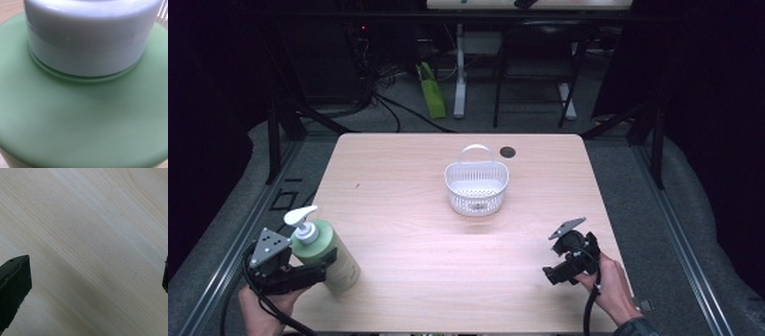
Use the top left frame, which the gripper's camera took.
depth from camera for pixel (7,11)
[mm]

416

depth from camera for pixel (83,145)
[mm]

52

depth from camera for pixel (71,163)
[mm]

49

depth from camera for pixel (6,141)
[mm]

51

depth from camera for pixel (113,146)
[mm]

53

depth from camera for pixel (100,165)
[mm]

50

